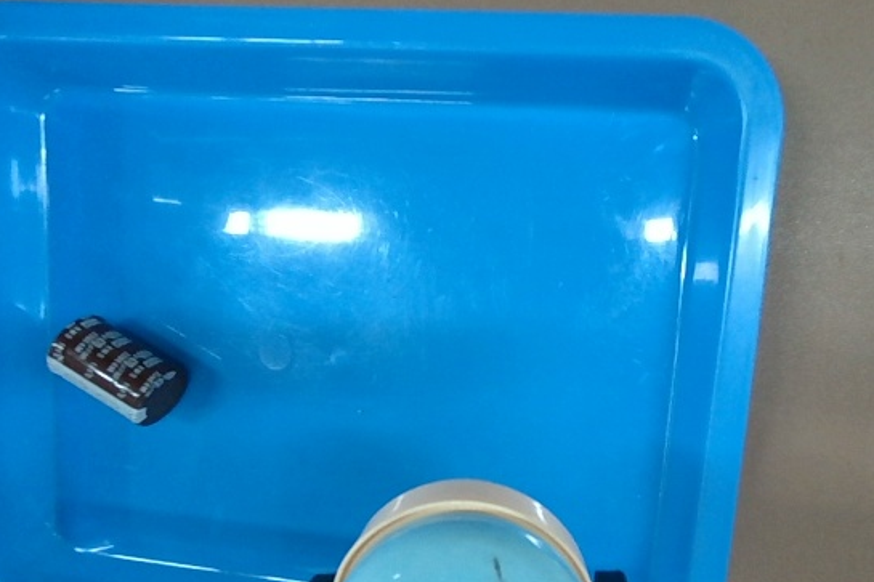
If the image is split into two equal columns numbered 0 and 1 from the right, which holds the brown capacitor, column 0 or column 1?
column 1
Ignoring the half of the frame that the brown capacitor is in, which half remains to look at, left or right?
right
